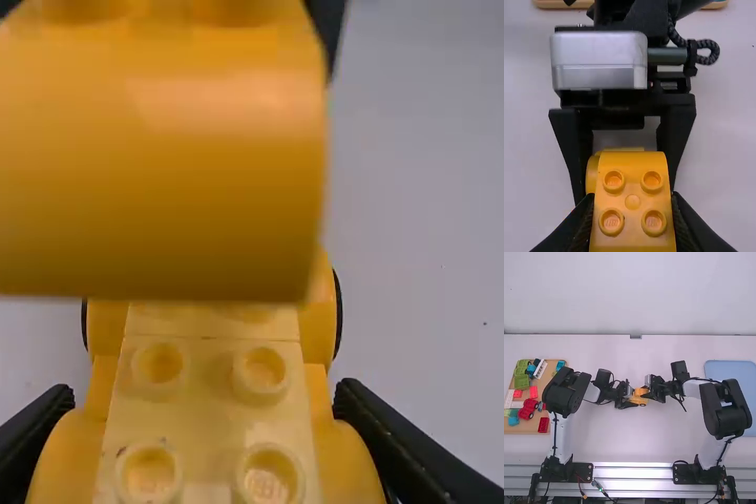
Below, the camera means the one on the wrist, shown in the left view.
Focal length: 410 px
Query: Find: distance between gripper tips and the rounded orange-yellow block at <145, 189>.
(A) 5.4 inches
(B) 2.8 inches
Result: (B)
